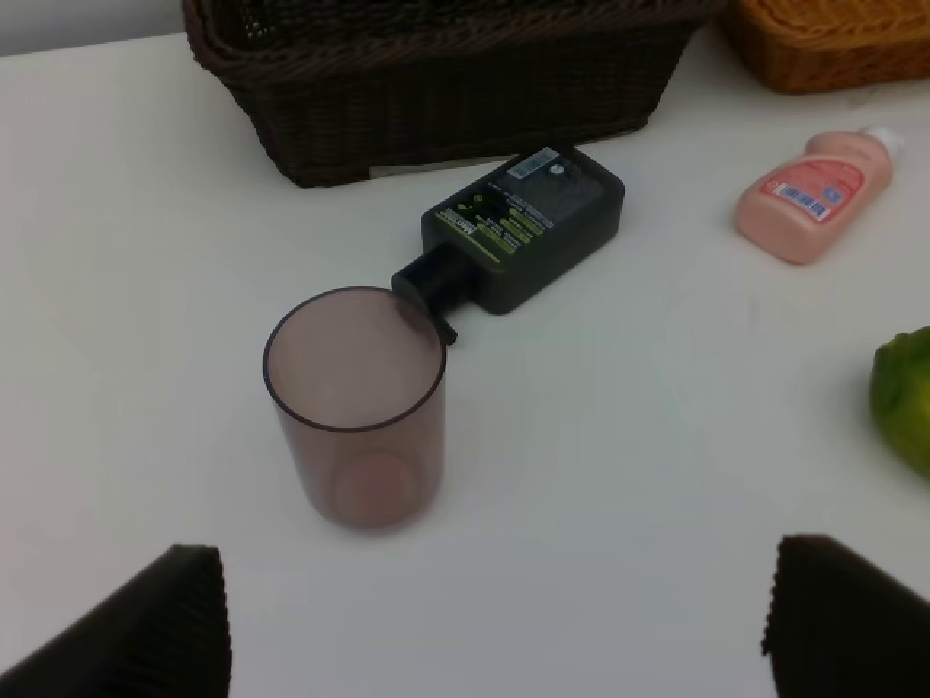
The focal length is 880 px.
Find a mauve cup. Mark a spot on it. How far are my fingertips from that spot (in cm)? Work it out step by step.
Where the fingertips would meet: pixel (497, 570), depth ≈ 12.4 cm
Mauve cup: pixel (356, 409), depth ≈ 39.2 cm
Forward = object depth - fingertip depth = 39.2 - 12.4 = 26.8 cm
Right of the fingertips ≈ -5.5 cm
Down from the fingertips ≈ -0.6 cm
Distance = √(forward² + right² + down²) = √(26.8² + (-5.5)² + (-0.6)²) = 27.4 cm
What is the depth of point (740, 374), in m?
0.45
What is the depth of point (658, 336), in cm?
46.6
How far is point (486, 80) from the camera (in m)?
0.49
